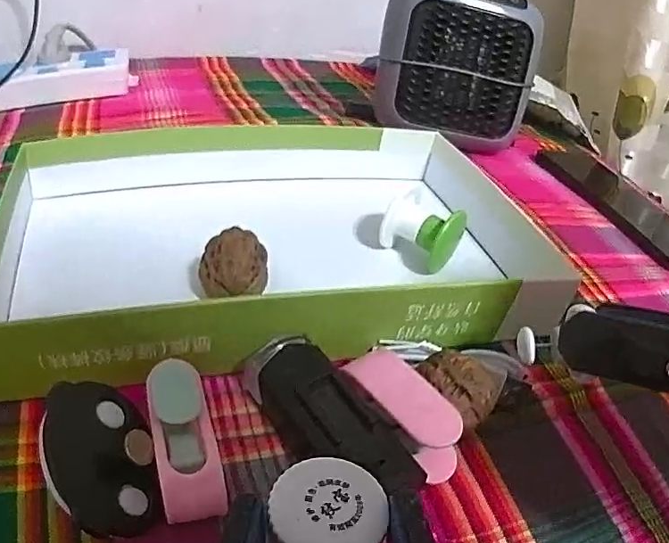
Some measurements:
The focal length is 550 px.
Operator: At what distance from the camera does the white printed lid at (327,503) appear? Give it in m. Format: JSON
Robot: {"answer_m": 0.108}
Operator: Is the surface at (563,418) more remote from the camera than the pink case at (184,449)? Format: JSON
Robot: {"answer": true}
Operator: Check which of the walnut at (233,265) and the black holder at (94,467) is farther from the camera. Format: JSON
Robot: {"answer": "walnut"}
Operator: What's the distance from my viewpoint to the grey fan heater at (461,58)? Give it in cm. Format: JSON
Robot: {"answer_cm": 36.9}
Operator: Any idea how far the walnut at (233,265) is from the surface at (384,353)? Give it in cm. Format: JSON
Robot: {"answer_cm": 6.6}
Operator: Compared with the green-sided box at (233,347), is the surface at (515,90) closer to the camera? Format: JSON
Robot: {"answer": false}
